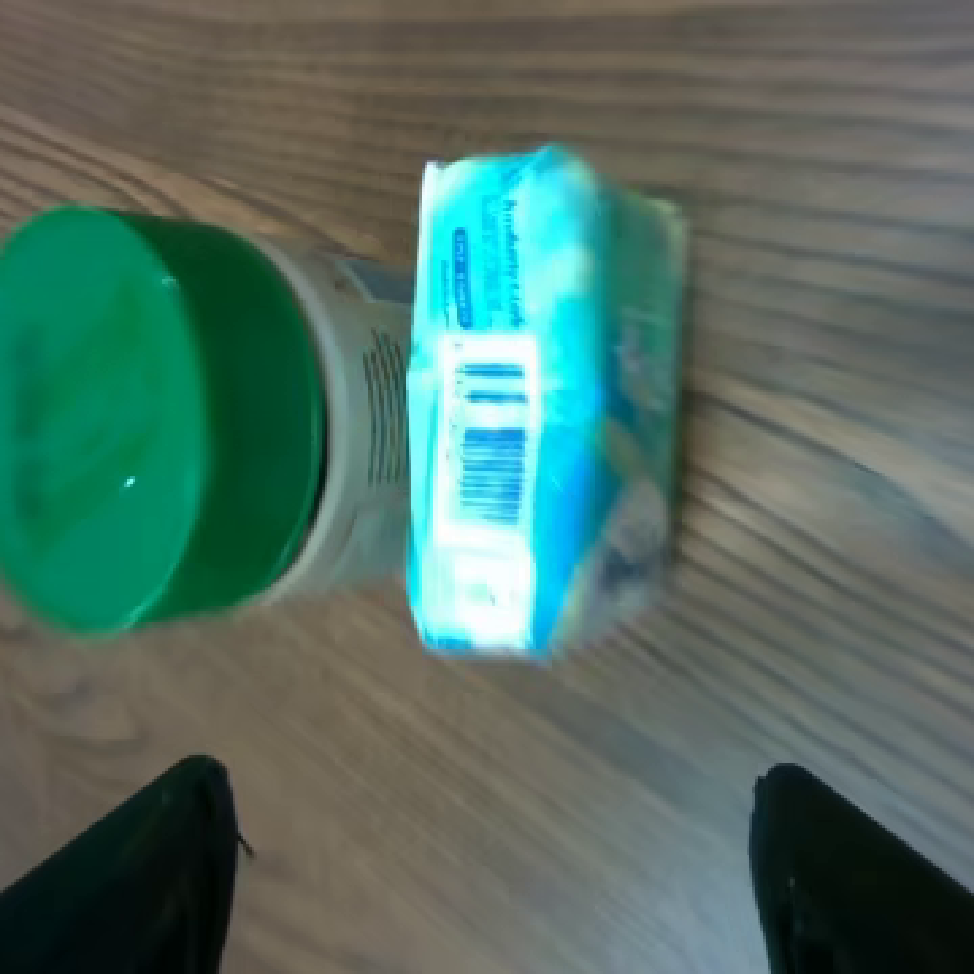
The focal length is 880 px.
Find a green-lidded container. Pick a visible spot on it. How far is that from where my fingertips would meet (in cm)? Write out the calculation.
Where the fingertips would meet: pixel (499, 805), depth ≈ 9.5 cm
Green-lidded container: pixel (158, 404), depth ≈ 12.2 cm
Forward = object depth - fingertip depth = 12.2 - 9.5 = 2.7 cm
Right of the fingertips ≈ -4.7 cm
Down from the fingertips ≈ -4.6 cm
Straight-line distance = √(forward² + right² + down²) = √(2.7² + (-4.7)² + (-4.6)²) = 7.1 cm
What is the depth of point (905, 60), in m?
0.144
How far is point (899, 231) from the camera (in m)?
0.146
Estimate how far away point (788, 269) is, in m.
0.156
